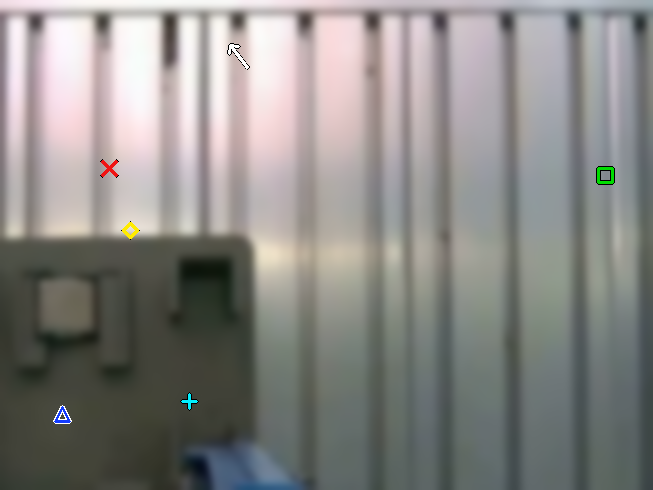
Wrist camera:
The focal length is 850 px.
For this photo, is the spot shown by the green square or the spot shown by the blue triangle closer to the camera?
The spot shown by the green square and the spot shown by the blue triangle differ in depth, and the closer of them is the spot shown by the blue triangle.

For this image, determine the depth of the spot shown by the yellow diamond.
The depth of the spot shown by the yellow diamond is 19.2 inches.

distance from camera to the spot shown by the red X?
From the look of it, the spot shown by the red X is 19.4 inches from the camera.

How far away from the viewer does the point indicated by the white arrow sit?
The point indicated by the white arrow lies at roughly 20.3 inches from the camera.

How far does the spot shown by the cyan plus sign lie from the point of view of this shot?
From the viewpoint of this photo, the spot shown by the cyan plus sign is 18.5 inches away.

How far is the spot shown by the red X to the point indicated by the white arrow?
The Euclidean distance from the spot shown by the red X to the point indicated by the white arrow measures 4.0 inches.

